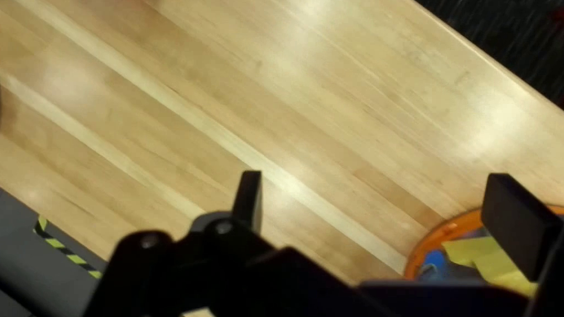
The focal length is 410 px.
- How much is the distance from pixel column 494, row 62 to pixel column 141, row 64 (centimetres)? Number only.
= 43.3
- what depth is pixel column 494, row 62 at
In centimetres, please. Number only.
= 43.5
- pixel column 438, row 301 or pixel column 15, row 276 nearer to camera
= pixel column 438, row 301
